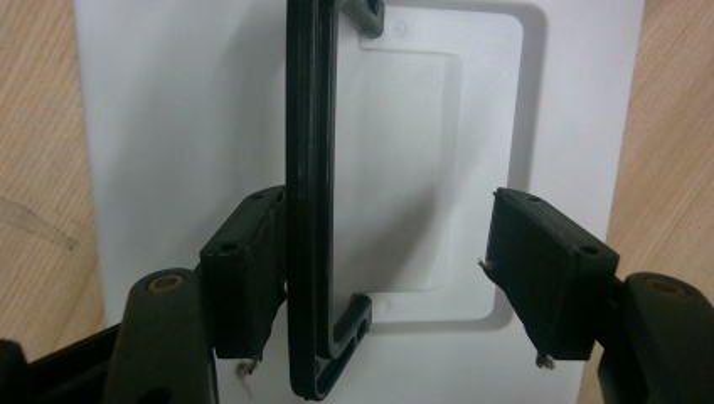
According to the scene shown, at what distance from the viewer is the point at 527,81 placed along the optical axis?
0.411ft

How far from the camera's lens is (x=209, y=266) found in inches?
2.66

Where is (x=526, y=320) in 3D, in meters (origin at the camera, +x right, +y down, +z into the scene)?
(0.038, 0.027, 0.083)

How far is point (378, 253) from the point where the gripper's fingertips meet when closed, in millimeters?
22

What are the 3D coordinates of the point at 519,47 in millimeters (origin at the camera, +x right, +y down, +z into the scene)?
(55, -53, 124)

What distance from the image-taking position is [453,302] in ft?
0.46

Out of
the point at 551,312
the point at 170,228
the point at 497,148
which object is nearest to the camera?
the point at 551,312

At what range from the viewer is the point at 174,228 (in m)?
0.11

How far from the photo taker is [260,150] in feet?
0.37

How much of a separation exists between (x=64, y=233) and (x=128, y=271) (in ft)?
0.17

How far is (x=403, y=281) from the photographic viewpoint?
0.14 meters

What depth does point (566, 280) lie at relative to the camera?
0.228ft

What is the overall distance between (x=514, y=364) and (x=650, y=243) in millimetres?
85

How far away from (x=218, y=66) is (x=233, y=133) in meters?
0.02

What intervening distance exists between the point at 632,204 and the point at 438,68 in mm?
108

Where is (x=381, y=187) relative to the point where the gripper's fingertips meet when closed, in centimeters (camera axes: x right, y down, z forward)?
(-0.1, -1.3, 1.6)

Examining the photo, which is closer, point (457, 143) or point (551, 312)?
point (551, 312)

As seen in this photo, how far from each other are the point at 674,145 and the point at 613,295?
0.420ft

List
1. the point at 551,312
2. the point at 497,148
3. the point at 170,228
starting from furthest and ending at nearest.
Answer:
1. the point at 497,148
2. the point at 170,228
3. the point at 551,312

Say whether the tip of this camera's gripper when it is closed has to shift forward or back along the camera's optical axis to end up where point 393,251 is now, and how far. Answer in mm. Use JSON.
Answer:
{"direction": "forward", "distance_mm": 20}

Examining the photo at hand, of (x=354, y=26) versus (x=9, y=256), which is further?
(x=9, y=256)

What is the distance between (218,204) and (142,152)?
0.04 metres

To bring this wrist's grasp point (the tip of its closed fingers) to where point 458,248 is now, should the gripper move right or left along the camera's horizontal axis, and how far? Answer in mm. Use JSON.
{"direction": "right", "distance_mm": 28}

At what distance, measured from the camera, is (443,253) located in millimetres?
135

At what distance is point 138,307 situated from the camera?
2.46 inches

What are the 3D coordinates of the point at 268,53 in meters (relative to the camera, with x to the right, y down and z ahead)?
(-0.028, -0.047, 0.114)
